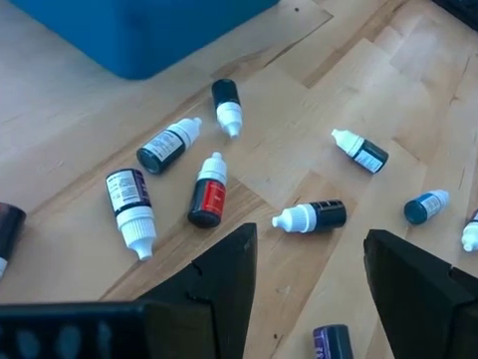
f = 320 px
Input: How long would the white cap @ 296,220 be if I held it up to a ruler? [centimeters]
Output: Looks like 2.8 centimetres.
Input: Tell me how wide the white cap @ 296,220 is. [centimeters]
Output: Approximately 1.6 centimetres.
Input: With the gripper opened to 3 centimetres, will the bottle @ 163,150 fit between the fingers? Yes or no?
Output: yes
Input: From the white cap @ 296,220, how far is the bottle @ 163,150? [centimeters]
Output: Close to 9.1 centimetres.
